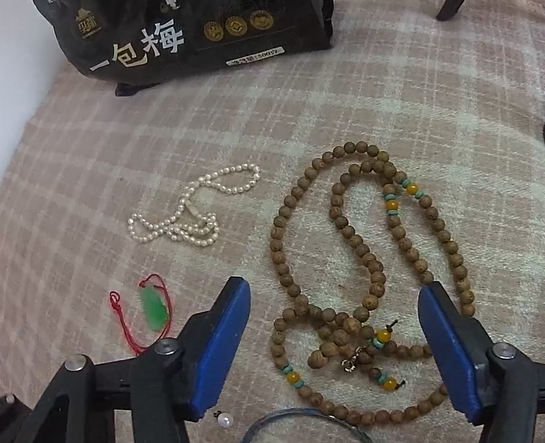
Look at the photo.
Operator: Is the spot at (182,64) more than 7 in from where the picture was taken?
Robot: Yes.
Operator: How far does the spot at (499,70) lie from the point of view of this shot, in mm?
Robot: 162 mm.
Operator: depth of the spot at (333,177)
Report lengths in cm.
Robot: 17.9 cm.
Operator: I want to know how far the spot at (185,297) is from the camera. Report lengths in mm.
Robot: 188 mm.
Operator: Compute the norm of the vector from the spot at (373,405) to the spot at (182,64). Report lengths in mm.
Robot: 271 mm.
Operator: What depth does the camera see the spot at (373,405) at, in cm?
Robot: 13.1 cm.
